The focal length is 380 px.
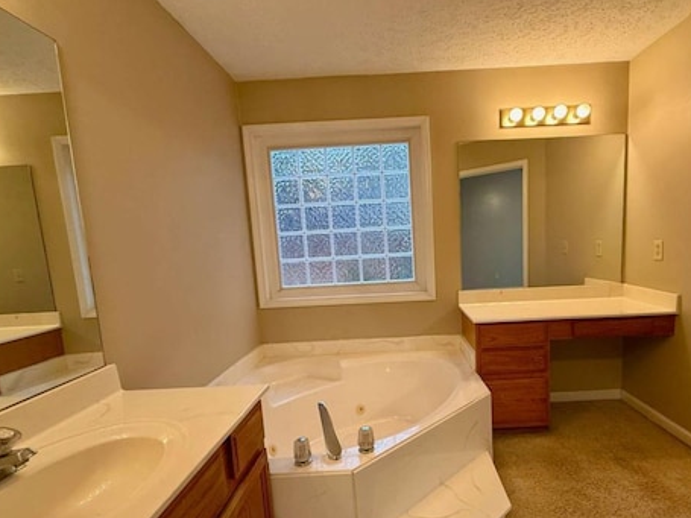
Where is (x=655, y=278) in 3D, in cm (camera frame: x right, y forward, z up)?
(193, 210, -12)

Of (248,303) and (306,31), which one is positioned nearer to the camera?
(306,31)

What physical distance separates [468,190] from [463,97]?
606mm

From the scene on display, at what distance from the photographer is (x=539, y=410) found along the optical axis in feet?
6.91

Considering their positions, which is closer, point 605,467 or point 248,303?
point 605,467

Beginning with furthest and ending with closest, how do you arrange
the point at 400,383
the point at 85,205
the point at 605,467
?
the point at 400,383
the point at 605,467
the point at 85,205

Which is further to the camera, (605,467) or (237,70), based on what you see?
(237,70)

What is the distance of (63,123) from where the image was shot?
51.7 inches

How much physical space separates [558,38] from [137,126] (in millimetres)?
2195

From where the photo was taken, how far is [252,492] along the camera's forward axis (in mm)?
1218

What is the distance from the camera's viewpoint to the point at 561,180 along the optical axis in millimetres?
2484

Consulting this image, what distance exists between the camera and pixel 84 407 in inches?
50.1

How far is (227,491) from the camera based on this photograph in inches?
42.6

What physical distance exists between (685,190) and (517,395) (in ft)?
4.87

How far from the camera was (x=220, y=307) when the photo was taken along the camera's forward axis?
2.23 metres

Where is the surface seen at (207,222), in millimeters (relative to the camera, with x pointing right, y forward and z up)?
(-710, 2168, 178)

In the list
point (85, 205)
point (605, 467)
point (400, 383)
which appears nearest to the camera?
point (85, 205)

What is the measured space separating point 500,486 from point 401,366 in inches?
39.8

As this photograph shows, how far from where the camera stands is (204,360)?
78.5 inches

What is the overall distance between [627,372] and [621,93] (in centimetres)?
193

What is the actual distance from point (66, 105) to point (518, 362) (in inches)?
90.6

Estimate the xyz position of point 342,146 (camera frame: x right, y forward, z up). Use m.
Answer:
(0.01, 2.76, 0.77)

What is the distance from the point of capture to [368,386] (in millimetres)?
2392
